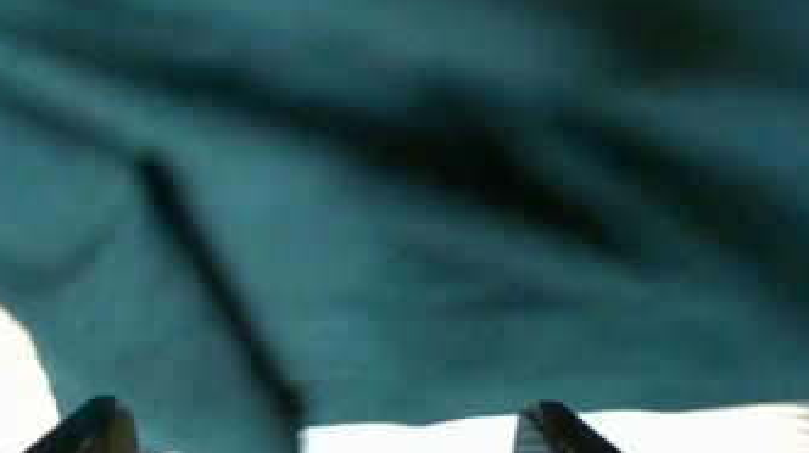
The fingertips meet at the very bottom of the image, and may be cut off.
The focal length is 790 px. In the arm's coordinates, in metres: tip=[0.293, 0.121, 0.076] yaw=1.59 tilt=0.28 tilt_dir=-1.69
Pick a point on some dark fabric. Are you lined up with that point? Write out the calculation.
Dark fabric: at (444, 69)
Going straight down, the gripper lands at: (431, 171)
Error right in the image: about 0.001 m
Error up in the image: about 0.023 m
Image right, in the arm's axes = (cos(yaw), sin(yaw)) = (cos(1.59), sin(1.59)) = (-0.019, 1.000)
Image up, in the arm's axes = (-sin(yaw), cos(yaw)) = (-1.000, -0.019)
Move = error right * image right + error up * image up = 0.001 * (-0.019, 1.000) + 0.023 * (-1.000, -0.019) = (-0.023, 0.001) m
New position = tip + move = (0.293, 0.121) + (-0.023, 0.001) = (0.270, 0.122) m
Distance to move = sqrt((-0.023)^2 + 0.001^2) = 0.023 m
Lined up (within 0.02 m)? 0.023 >= 0.02, so no
